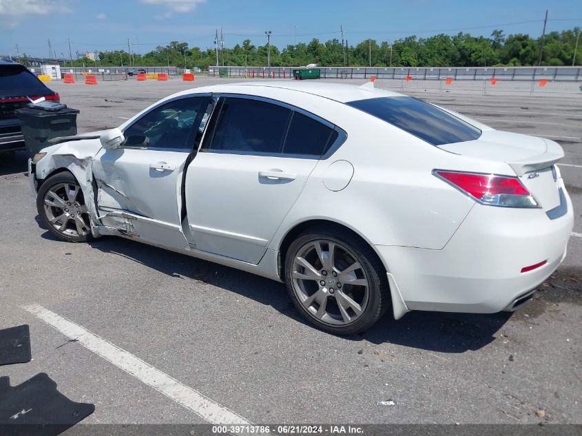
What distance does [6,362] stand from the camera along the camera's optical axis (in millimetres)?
3371

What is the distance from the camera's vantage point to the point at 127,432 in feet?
8.98

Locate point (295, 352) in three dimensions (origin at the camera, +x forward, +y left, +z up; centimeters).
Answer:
(348, -3, -92)

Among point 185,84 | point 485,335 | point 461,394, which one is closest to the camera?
point 461,394

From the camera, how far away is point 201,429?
2764mm

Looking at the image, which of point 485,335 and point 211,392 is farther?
point 485,335

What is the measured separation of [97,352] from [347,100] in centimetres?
250

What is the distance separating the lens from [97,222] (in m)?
5.04

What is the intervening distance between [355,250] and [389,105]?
125cm

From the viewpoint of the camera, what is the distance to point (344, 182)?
3377 millimetres

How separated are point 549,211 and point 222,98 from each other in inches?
102

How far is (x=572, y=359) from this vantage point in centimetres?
333

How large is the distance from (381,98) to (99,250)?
330 centimetres

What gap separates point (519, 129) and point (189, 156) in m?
11.7

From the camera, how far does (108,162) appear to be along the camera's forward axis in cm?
476

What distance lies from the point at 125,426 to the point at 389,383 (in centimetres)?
155

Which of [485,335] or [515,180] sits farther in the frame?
[485,335]

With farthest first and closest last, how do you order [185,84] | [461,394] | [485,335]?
[185,84], [485,335], [461,394]

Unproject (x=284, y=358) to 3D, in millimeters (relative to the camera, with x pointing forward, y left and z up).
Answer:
(3414, 46, -940)

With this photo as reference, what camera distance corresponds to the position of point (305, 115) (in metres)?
3.70

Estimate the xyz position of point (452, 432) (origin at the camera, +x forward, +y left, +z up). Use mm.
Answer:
(2707, -855, -1140)

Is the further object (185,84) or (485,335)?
(185,84)

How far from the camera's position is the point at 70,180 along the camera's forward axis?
5.19m
